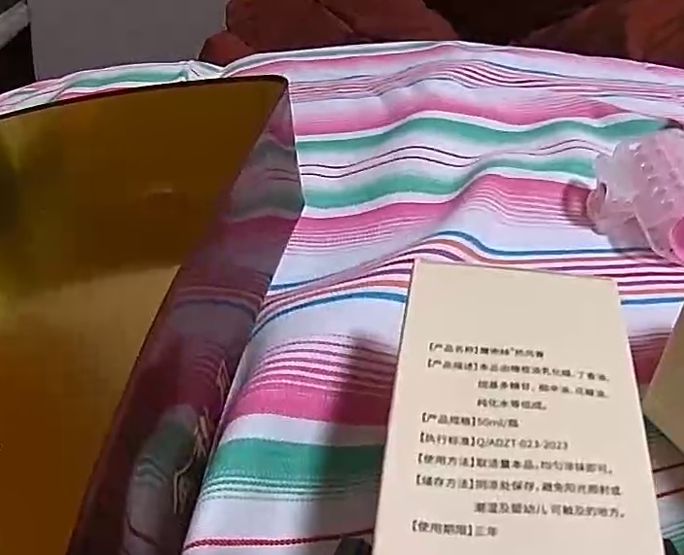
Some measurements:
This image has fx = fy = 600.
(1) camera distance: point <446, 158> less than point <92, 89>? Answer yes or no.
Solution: Yes.
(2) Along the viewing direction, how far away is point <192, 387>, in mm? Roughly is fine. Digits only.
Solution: 136
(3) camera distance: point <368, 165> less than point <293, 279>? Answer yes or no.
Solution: No.
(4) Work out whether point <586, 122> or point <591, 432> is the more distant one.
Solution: point <586, 122>
